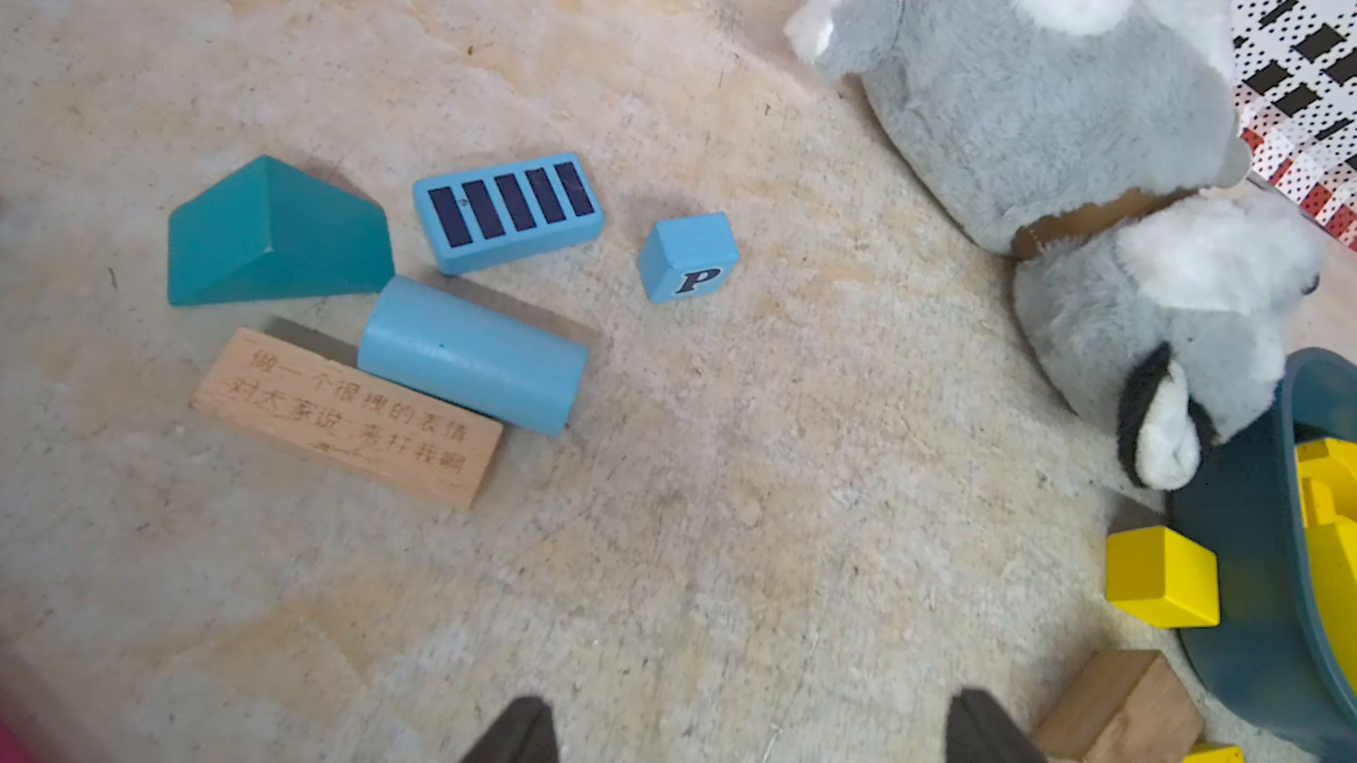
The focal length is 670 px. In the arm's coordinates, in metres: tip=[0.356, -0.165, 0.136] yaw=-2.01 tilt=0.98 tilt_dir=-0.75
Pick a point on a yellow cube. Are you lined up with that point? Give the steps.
Yellow cube: at (1163, 572)
Where the gripper would land if it went straight down: (576, 706)
Error right in the picture ≈ 0.227 m
Error up in the picture ≈ 0.043 m
Picture right, in the arm's axes = (cos(yaw), sin(yaw)) = (cos(-2.01), sin(-2.01)) = (-0.425, -0.905)
Picture up, in the arm's axes = (-sin(yaw), cos(yaw)) = (0.905, -0.425)
Move = error right × picture right + error up × picture up = 0.227 × (-0.425, -0.905) + 0.043 × (0.905, -0.425) = (-0.058, -0.224) m
Target = tip + move = (0.356, -0.165) + (-0.058, -0.224) = (0.298, -0.389) m
Distance to move = √((-0.058)² + (-0.224)²) = 0.231 m
Lined up (within 0.02 m)? 0.231 ≥ 0.02, so no
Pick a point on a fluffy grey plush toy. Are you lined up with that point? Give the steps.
Fluffy grey plush toy: at (1037, 52)
Where the gripper would land if it went straight down: (576, 706)
Error right in the picture ≈ 0.135 m
Error up in the picture ≈ 0.211 m
Picture right, in the arm's axes = (cos(yaw), sin(yaw)) = (cos(-2.01), sin(-2.01)) = (-0.425, -0.905)
Picture up, in the arm's axes = (-sin(yaw), cos(yaw)) = (0.905, -0.425)
Move = error right × picture right + error up × picture up = 0.135 × (-0.425, -0.905) + 0.211 × (0.905, -0.425) = (0.134, -0.212) m
Target = tip + move = (0.356, -0.165) + (0.134, -0.212) = (0.490, -0.377) m
Distance to move = √(0.134² + (-0.212)²) = 0.251 m
Lined up (within 0.02 m)? 0.251 ≥ 0.02, so no
